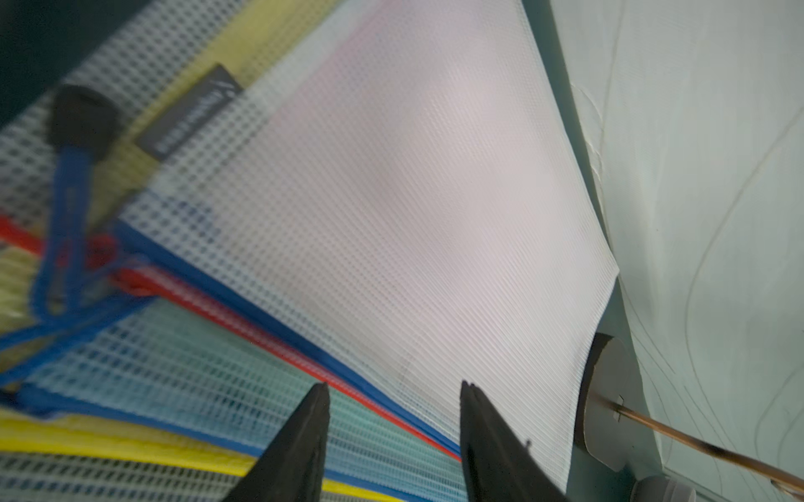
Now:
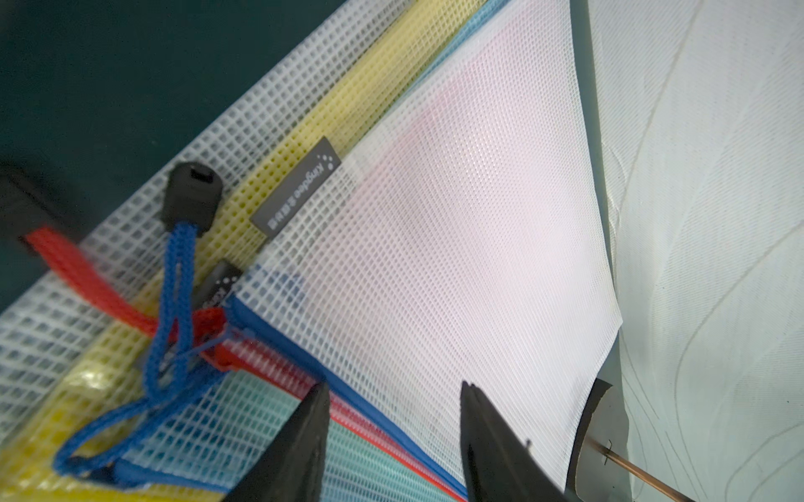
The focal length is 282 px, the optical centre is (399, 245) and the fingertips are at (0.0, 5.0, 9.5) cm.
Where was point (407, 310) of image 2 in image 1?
[356, 249]
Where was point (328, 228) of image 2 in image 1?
[236, 158]
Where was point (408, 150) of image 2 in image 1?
[329, 83]
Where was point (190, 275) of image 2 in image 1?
[86, 202]
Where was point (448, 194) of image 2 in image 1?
[388, 132]
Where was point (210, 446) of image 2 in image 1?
[132, 378]
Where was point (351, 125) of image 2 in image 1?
[256, 54]
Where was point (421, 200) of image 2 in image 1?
[356, 136]
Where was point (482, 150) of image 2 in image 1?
[423, 89]
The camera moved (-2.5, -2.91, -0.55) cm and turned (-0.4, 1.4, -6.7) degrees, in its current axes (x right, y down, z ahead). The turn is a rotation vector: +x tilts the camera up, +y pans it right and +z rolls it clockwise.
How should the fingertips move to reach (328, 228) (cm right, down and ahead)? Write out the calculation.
Match in image 1: (236, 158)
Lens distortion: small
Corrected for the turn = (236, 158) rotated by (0.4, -1.4, 6.7) degrees = (238, 135)
Disparity in y = 135 - 228 = -93 px
Pixels from centre = 135 - 245 = -110 px
Depth = (focal length * move down - pixels from centre * move ahead) / disparity = (282 * (-2.91) - (-110) * (-0.55)) / (-93) = (-820.62 - 60.5) / (-93) = -881.12 / (-93) = 9.5 cm
Right of the camera = (x - centre x) * depth / focal length = (328 - 399) * 9.5 / 282 = -2.4 cm
Down from the camera = (y - centre y) * depth / focal length = (228 - 245) * 9.5 / 282 = -0.6 cm
Offset = (right, down, depth) - fingertips = (-2.4, -0.6, 9.5) - (0.0, 5.0, 9.5) = (-2.4, -5.6, 0.0) cm
Is that point where the fingertips would close? no
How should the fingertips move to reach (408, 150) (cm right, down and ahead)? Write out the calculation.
Match in image 1: (329, 83)
Lens distortion: small
Corrected for the turn = (329, 83) rotated by (0.4, -1.4, 6.7) degrees = (341, 72)
Disparity in y = 72 - 150 = -78 px
Pixels from centre = 72 - 245 = -173 px
Depth = (focal length * move down - pixels from centre * move ahead) / disparity = (282 * (-2.91) - (-173) * (-0.55)) / (-78) = (-820.62 - 95.15) / (-78) = -915.77 / (-78) = 11.7 cm
Right of the camera: about 0.4 cm
Down from the camera: about -3.7 cm
Offset = (right, down, depth) - fingertips = (0.4, -3.7, 11.7) - (0.0, 5.0, 9.5) = (0.4, -8.7, 2.2) cm
Is that point where the fingertips would close? no
